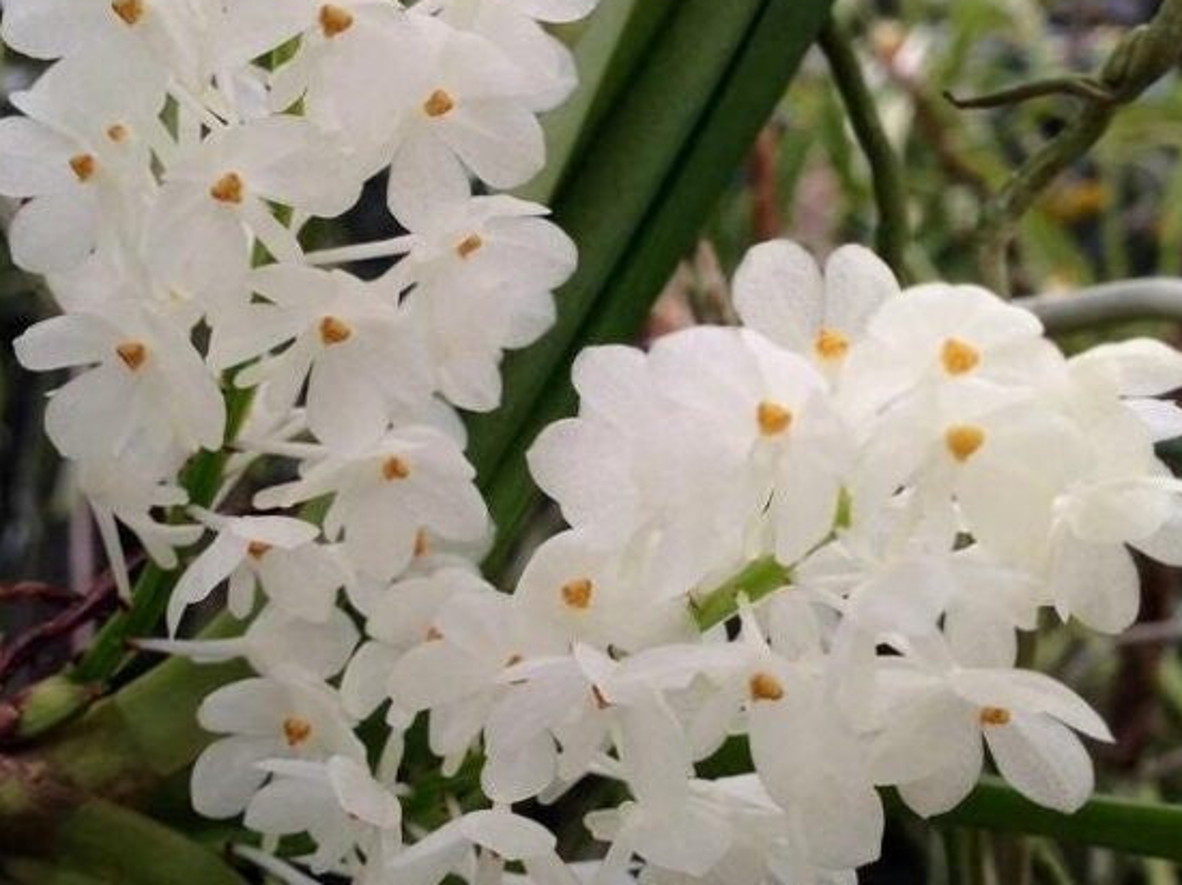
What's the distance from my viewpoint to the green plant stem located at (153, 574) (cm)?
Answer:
Somewhere near 31.6cm.
